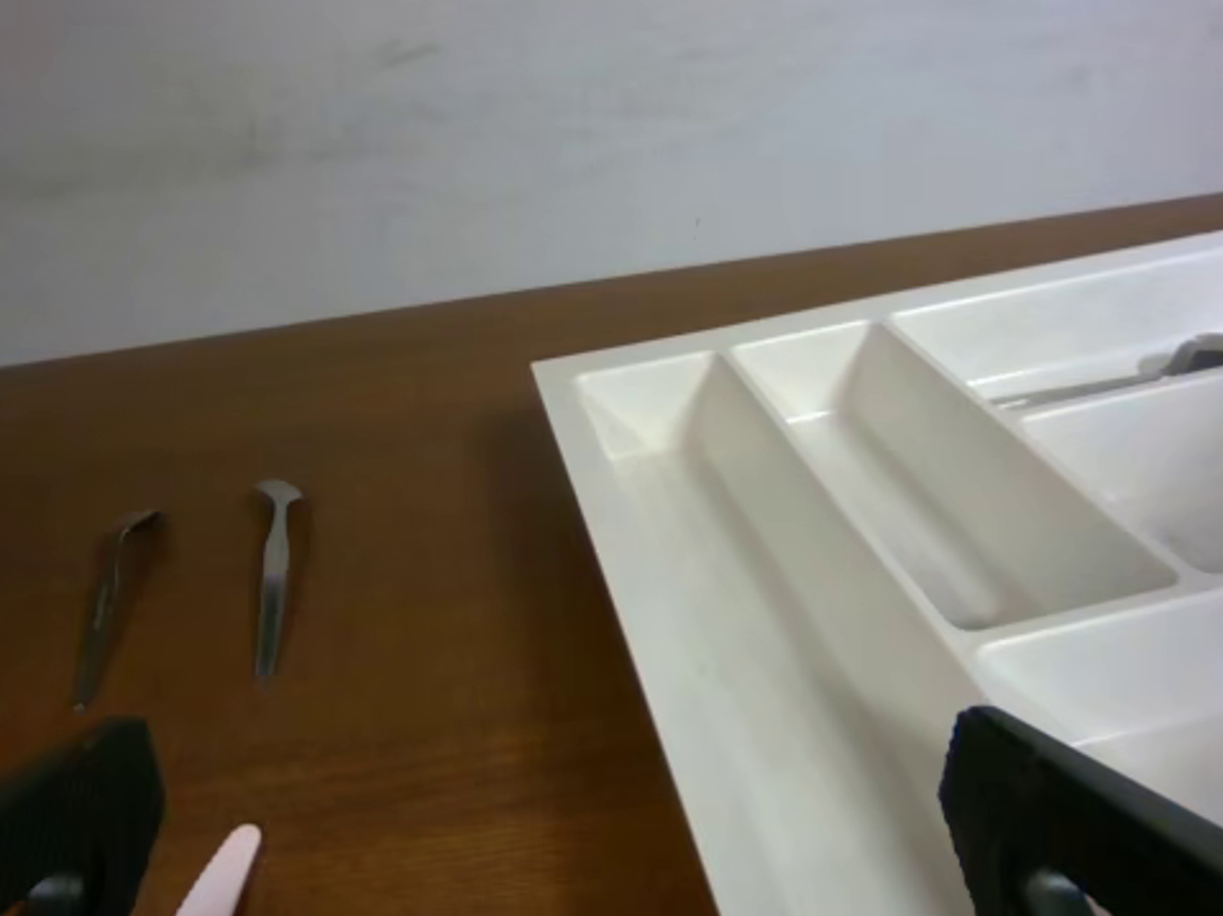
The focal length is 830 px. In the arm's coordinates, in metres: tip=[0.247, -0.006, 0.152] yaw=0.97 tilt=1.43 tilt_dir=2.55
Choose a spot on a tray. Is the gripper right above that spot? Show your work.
Tray: at (960, 538)
Going straight down, the gripper lands: below the image
Gap right in the image ~ 0.156 m
Gap up in the image ~ 0.216 m
Image right, in the arm's axes = (cos(yaw), sin(yaw)) = (cos(0.97), sin(0.97)) = (0.565, 0.825)
Image up, in the arm's axes = (-sin(yaw), cos(yaw)) = (-0.825, 0.565)
Move = gap right * image right + gap up * image up = 0.156 * (0.565, 0.825) + 0.216 * (-0.825, 0.565) = (-0.090, 0.251) m
New position = tip + move = (0.247, -0.006) + (-0.090, 0.251) = (0.157, 0.245) m
Length of the move = sqrt((-0.090)**2 + 0.251**2) = 0.267 m
Lined up (within 0.02 m)? 0.267 >= 0.02, so no
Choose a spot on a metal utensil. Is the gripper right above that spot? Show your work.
Metal utensil: at (90, 651)
Going straight down, the gripper lands: below the image
Gap right in the image ~ -0.215 m
Gap up in the image ~ 0.183 m
Image right, in the arm's axes = (cos(yaw), sin(yaw)) = (cos(0.97), sin(0.97)) = (0.565, 0.825)
Image up, in the arm's axes = (-sin(yaw), cos(yaw)) = (-0.825, 0.565)
Move = gap right * image right + gap up * image up = -0.215 * (0.565, 0.825) + 0.183 * (-0.825, 0.565) = (-0.272, -0.074) m
New position = tip + move = (0.247, -0.006) + (-0.272, -0.074) = (-0.025, -0.080) m
Length of the move = sqrt((-0.272)**2 + (-0.074)**2) = 0.282 m
Lined up (within 0.02 m)? 0.282 >= 0.02, so no
